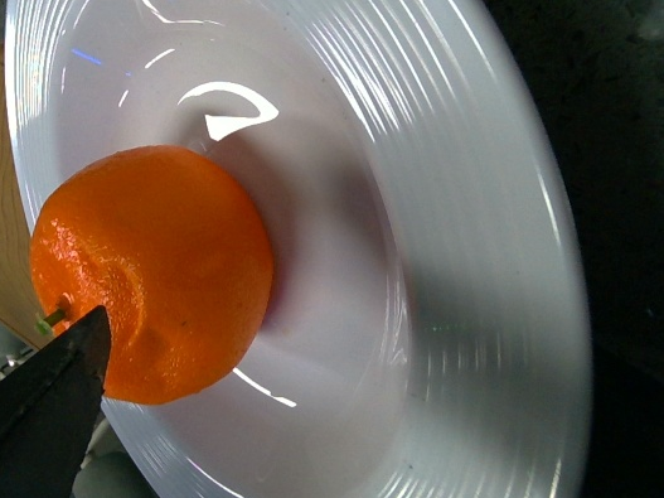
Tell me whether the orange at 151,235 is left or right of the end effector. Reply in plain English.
left
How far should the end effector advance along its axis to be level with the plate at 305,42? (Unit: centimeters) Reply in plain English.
Roughly 1.6 centimetres ahead of the tips.
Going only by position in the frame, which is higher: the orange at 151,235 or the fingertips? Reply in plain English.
In the frame, the orange at 151,235 appears higher than the fingertips.
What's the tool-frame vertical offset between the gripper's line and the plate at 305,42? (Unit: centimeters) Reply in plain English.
It's 5.0 centimetres up.
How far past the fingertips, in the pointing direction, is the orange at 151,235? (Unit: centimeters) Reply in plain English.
2.6 centimetres in the pointing direction.
